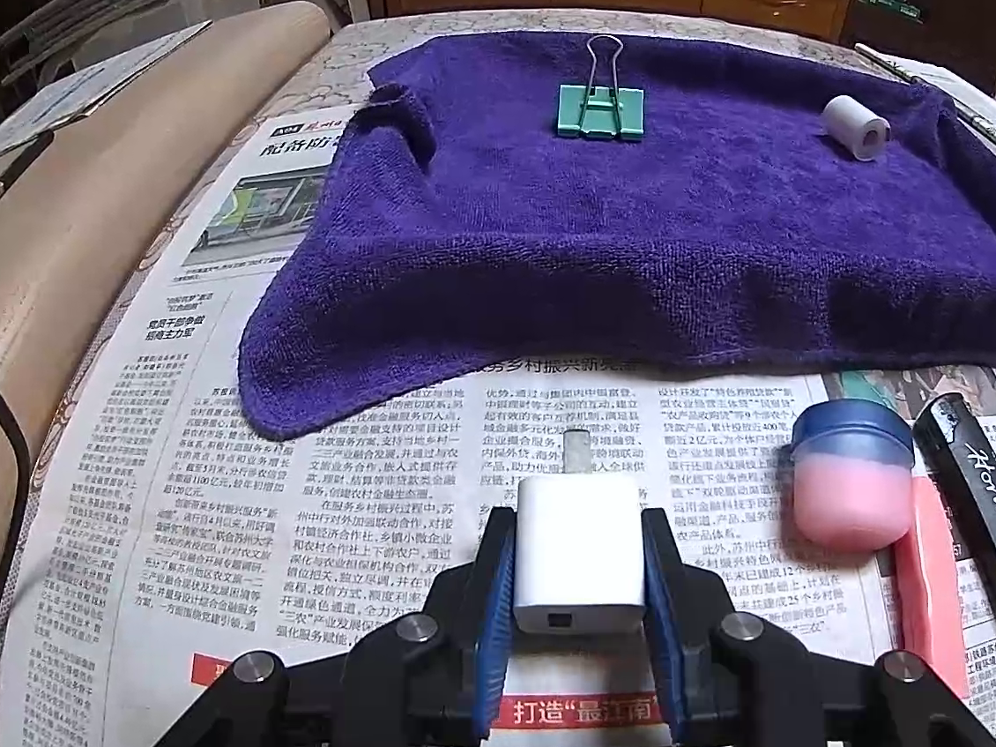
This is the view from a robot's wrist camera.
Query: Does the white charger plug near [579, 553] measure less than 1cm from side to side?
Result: nope
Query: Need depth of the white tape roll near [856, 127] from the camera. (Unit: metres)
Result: Approximately 0.241m.
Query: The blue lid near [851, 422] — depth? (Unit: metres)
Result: Close to 0.128m.
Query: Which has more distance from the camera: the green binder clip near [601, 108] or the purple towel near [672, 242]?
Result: It would be the green binder clip.
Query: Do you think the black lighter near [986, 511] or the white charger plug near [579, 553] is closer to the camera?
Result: It looks like the white charger plug is nearer.
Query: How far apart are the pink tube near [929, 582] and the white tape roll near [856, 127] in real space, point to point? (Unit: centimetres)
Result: They're about 23.9cm apart.
